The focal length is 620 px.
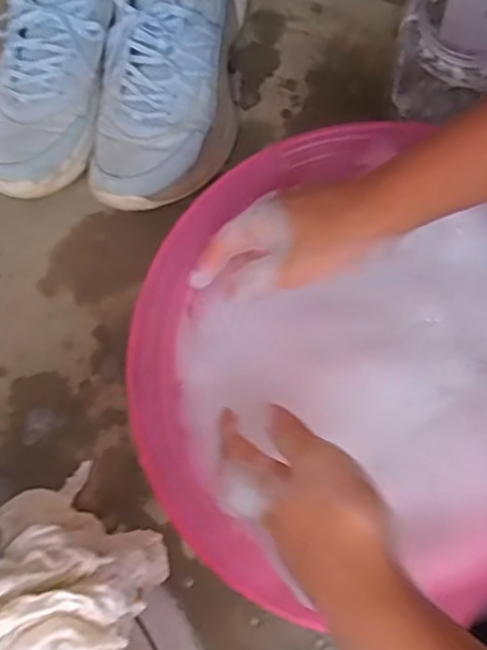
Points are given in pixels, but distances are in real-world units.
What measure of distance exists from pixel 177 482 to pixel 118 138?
0.295m

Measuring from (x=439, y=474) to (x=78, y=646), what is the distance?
27.2 centimetres

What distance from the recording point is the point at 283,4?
611mm

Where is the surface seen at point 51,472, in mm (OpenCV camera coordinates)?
(-163, 126, 542)

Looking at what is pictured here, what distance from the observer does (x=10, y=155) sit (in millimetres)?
541

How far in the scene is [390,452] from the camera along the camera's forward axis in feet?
1.438

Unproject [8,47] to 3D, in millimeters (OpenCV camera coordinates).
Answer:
(-202, -238, 547)

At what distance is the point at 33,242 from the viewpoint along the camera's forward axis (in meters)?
0.590

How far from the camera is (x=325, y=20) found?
1.976 feet

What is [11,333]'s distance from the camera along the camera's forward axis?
0.575 m

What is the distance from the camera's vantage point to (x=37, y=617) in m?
0.245

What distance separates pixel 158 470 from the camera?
0.431m

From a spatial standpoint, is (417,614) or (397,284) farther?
(397,284)

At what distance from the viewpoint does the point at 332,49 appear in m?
0.588

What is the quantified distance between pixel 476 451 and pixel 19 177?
0.428 meters

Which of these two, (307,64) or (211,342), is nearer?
(211,342)

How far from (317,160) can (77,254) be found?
24.9cm

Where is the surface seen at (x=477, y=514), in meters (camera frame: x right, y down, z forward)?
(0.160, 0.129, 0.416)

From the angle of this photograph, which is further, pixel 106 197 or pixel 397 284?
pixel 106 197

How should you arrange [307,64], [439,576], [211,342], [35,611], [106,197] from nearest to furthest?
[35,611]
[439,576]
[211,342]
[106,197]
[307,64]

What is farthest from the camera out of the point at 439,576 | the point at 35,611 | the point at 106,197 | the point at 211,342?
the point at 106,197

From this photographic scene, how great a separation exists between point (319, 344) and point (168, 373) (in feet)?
0.372

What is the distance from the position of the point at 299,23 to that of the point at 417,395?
38.8 centimetres
